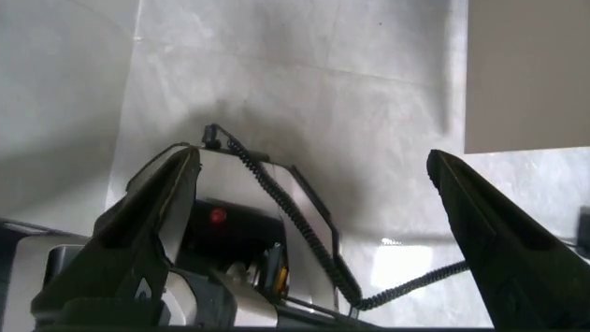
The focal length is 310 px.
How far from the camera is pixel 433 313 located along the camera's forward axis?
75.0 centimetres

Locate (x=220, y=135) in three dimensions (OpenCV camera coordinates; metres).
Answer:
(-0.149, -0.062, 0.614)

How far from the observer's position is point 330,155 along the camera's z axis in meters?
0.773

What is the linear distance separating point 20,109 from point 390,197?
2.731 feet

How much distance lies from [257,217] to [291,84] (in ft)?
1.272

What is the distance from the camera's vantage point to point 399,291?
753 millimetres

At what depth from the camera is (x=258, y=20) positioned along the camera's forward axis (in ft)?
2.641

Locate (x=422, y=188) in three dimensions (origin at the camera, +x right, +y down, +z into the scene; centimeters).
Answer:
(30.3, 5.3, 73.4)

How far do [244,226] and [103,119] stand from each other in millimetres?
559

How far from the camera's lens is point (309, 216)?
540 mm

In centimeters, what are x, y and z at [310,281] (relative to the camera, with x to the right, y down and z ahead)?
(2.8, 20.3, 54.0)

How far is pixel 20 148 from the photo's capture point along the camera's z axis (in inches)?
25.58

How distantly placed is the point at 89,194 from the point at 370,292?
2.633 feet

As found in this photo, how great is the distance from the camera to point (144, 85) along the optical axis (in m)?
0.863

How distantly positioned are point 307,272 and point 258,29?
2.030 ft

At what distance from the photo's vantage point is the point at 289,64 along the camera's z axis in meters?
0.791

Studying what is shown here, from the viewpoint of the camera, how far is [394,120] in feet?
2.432

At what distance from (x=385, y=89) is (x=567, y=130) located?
18.13 inches
